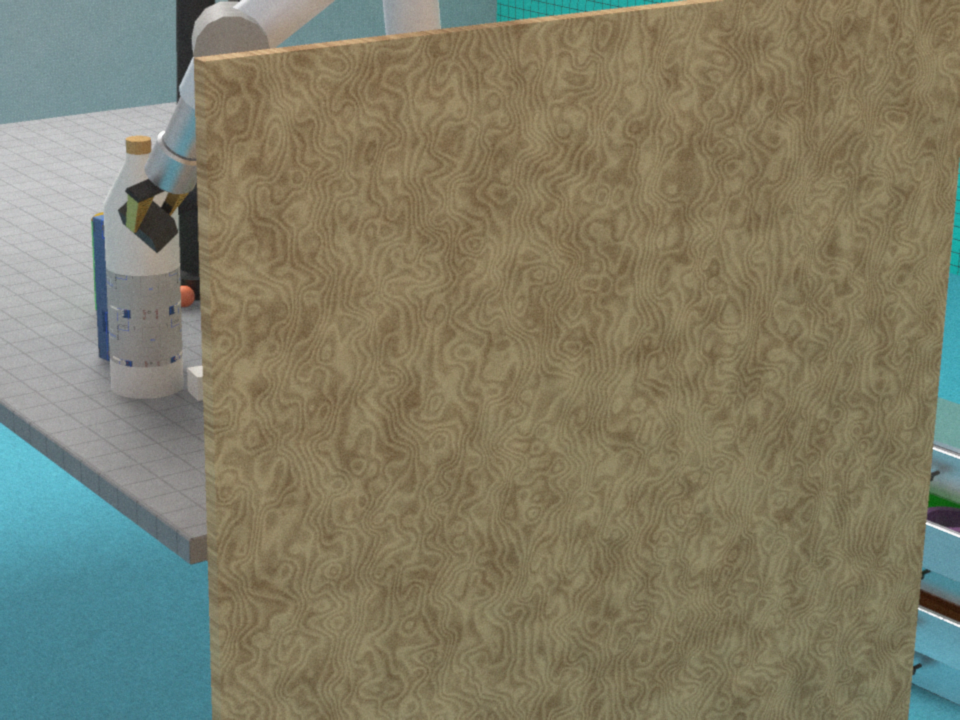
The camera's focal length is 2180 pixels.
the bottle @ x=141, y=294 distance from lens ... 2.59 metres.
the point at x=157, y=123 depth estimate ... 3.98 metres.
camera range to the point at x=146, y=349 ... 2.61 metres.
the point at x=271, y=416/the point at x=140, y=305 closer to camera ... The point at x=271, y=416.
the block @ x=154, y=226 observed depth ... 2.35 metres.
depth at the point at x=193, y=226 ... 2.98 metres.
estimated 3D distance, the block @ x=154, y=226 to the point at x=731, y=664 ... 0.90 metres.
